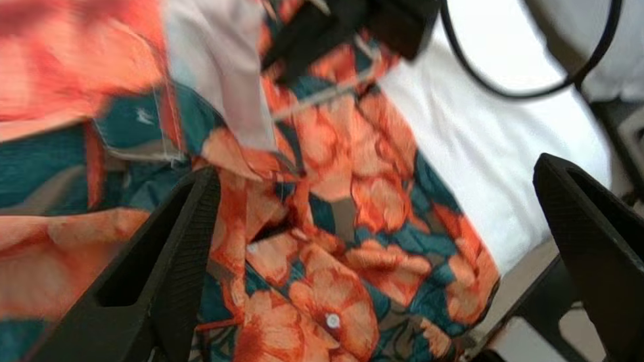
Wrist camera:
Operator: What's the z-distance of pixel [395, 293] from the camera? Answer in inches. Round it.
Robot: 17 in.
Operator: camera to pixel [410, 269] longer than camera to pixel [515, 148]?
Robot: Nope.
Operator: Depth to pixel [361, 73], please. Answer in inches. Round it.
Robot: 19 in.
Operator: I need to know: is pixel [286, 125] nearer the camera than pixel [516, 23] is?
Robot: Yep.
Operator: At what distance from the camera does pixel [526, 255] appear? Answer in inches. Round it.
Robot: 20 in.
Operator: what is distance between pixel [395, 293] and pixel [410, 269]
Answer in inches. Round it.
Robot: 1 in.
